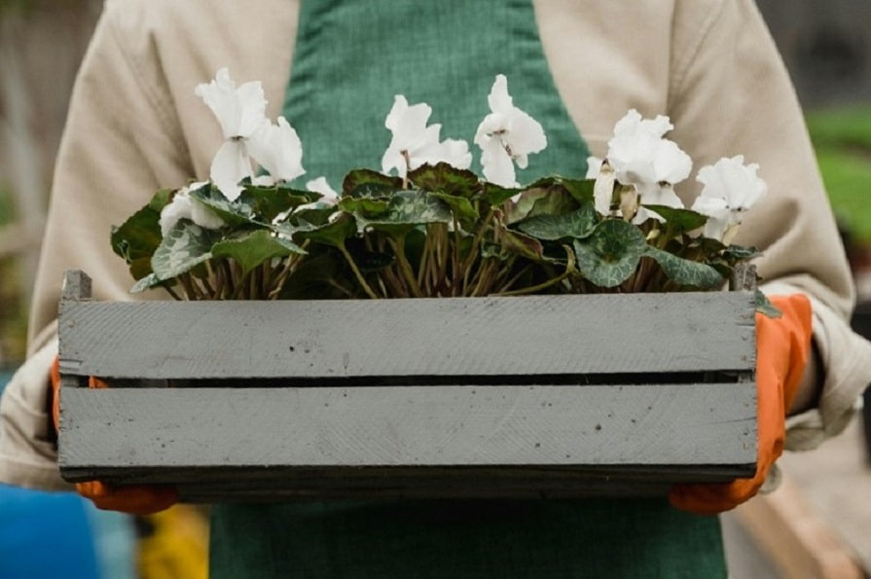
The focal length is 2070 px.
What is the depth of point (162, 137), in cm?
178.3
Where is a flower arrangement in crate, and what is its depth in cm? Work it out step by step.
Position in the image: (437, 215)
Edge pixels: (116, 230), (763, 191)
Apparent size = sqrt((763 - 116)^2 + (230 - 191)^2) = 648 px
True size ≈ 45.9 cm
Depth = focal length * true size / apparent size = 2070 * 45.9 / 648 = 146.6 cm
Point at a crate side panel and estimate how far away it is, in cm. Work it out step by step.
Position in the image: (410, 336)
Edge pixels: (64, 341), (750, 331)
Apparent size = sqrt((750 - 64)^2 + (341 - 331)^2) = 686 px
True size ≈ 46.2 cm
Depth = focal length * true size / apparent size = 2070 * 46.2 / 686 = 139.4 cm
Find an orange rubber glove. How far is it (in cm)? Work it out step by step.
Position in the image: (770, 403)
Edge pixels: (715, 514), (807, 298)
Apparent size = sqrt((807 - 715)^2 + (514 - 298)^2) = 235 px
True size ≈ 17.1 cm
Depth = focal length * true size / apparent size = 2070 * 17.1 / 235 = 150.6 cm
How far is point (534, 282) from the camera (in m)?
1.512
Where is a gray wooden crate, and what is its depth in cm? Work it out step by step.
Position in the image: (410, 393)
Edge pixels: (64, 398), (755, 393)
Apparent size = sqrt((755 - 64)^2 + (398 - 393)^2) = 691 px
True size ≈ 46.6 cm
Depth = focal length * true size / apparent size = 2070 * 46.6 / 691 = 139.6 cm
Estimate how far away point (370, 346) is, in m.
1.394
